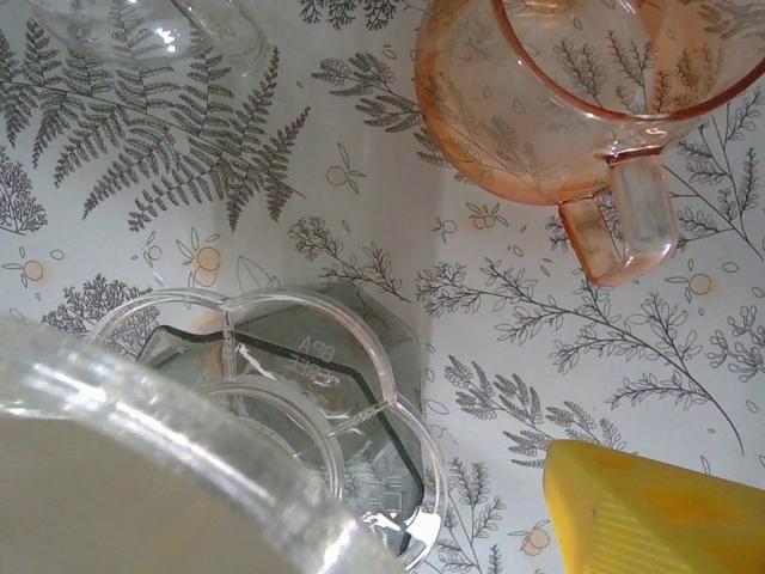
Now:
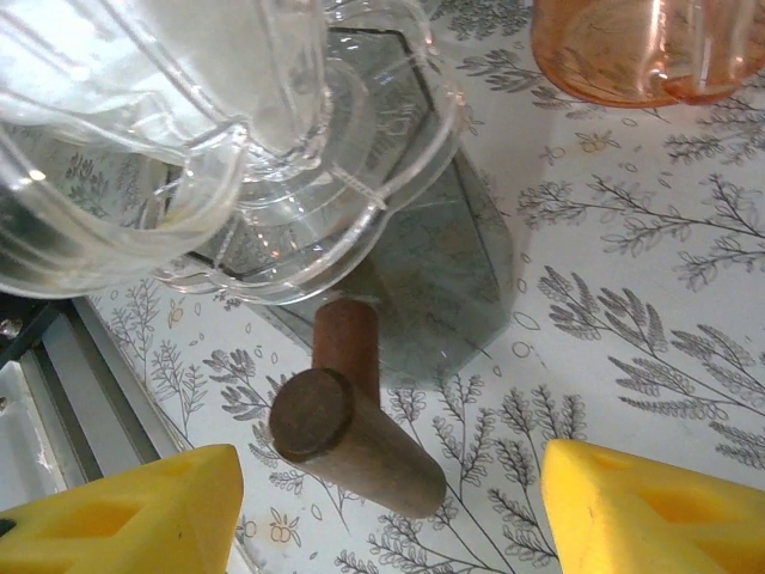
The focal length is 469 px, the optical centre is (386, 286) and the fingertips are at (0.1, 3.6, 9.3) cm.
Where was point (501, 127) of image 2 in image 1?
[385, 184]
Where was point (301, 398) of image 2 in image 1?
out of view
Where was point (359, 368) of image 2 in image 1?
out of view
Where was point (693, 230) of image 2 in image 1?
[565, 319]
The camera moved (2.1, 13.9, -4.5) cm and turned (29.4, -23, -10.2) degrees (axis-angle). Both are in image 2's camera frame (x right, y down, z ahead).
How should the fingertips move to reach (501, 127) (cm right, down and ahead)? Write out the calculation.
Match in image 1: (385, 184)
Lens distortion: small
Corrected for the turn = (385, 184) rotated by (-29.4, 23, 10.2) degrees = (587, 456)
Shift in y = 456 - 127 = 329 px
Pixels from centre = 456 - 286 = 170 px
Depth = (focal length * move down - pixels from centre * move ahead) / shift = (469 * 13.9 - 170 * (-4.5)) / 329 = (6519.1 - (-765)) / 329 = 7284.1 / 329 = 22.1 cm
Right of the camera = (x - centre x) * depth / focal length = (501 - 386) * 22.1 / 469 = 5.4 cm
Down from the camera = (y - centre y) * depth / focal length = (127 - 286) * 22.1 / 469 = -7.5 cm
Offset = (right, down, depth) - fingertips = (5.4, -7.5, 22.1) - (0.1, 3.6, 9.3) = (5.3, -11.1, 12.8) cm
Between the fingers? no
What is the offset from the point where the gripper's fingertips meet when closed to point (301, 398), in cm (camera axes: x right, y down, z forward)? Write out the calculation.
Match in image 1: out of view, so can't triangulate
Depth by eye: about 9.3 cm
Right of the camera = (x - centre x) * depth / focal length = (301 - 386) * 9.3 / 469 = -1.7 cm
Down from the camera = (y - centre y) * depth / focal length = (398 - 286) * 9.3 / 469 = 2.2 cm
Offset = (right, down, depth) - fingertips = (-1.7, 2.2, 9.3) - (0.1, 3.6, 9.3) = (-1.8, -1.4, 0.0) cm
Between the fingers? maybe
